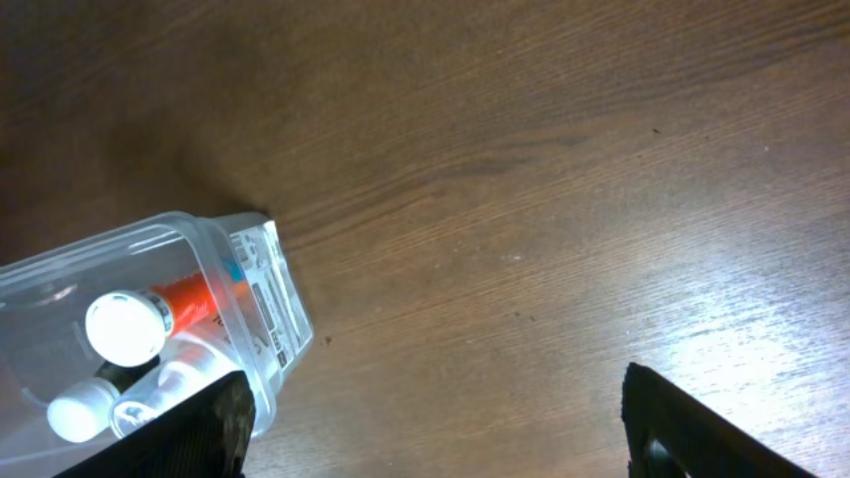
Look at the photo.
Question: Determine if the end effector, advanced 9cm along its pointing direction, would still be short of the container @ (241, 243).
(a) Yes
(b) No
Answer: a

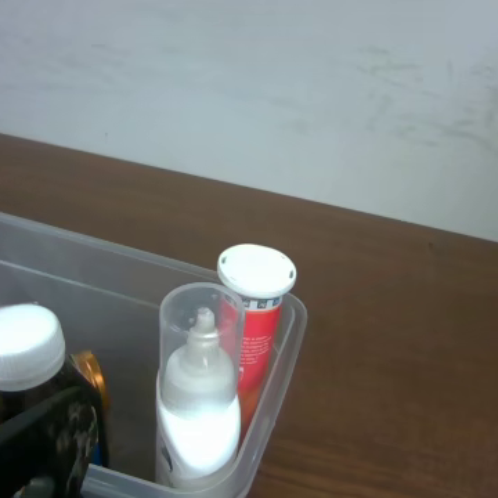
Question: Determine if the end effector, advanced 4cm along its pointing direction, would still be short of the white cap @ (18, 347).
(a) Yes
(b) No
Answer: a

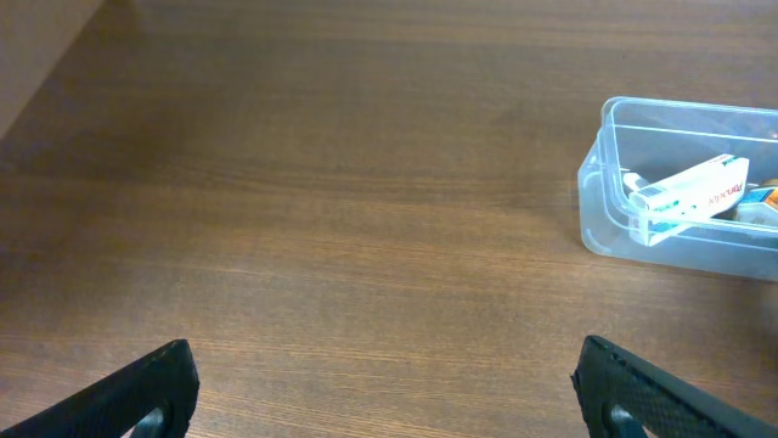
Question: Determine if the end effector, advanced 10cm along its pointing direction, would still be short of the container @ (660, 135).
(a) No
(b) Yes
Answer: b

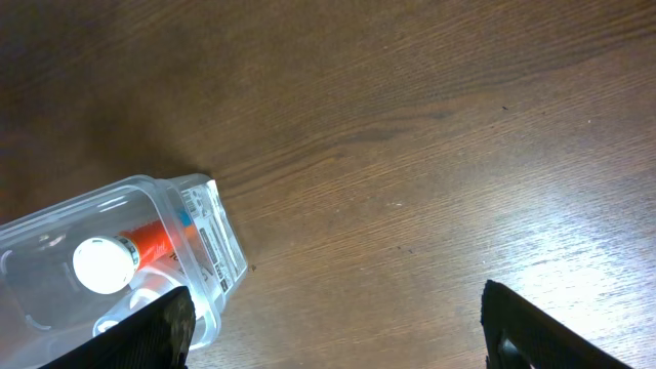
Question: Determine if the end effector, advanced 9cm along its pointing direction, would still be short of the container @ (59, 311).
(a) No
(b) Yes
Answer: b

